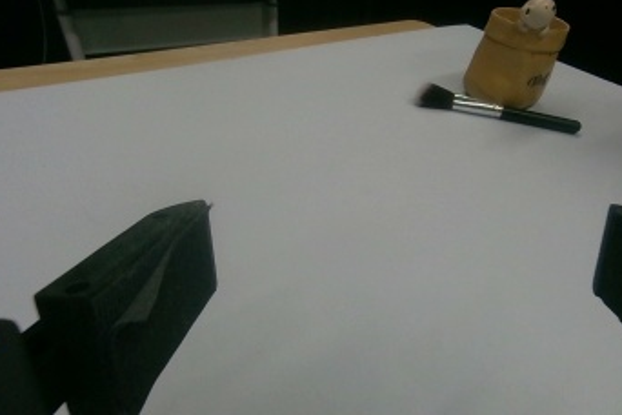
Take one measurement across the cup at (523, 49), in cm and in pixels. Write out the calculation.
True span ~ 6.8 cm
Edge pixels: (484, 32), (553, 62)
Span in the image = sqrt((553 - 484)**2 + (62 - 32)**2) = 75 px
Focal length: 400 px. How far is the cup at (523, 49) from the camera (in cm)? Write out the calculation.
Distance from the camera = focal length * true span / span in the image = 400 * 6.8 / 75 = 36.3 cm
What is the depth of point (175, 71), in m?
0.367
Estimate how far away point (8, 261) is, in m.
0.185
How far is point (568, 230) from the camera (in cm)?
25.8
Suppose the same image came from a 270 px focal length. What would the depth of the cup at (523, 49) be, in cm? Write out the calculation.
Distance from the camera = focal length * true span / span in the image = 270 * 6.8 / 75 = 24.5 cm
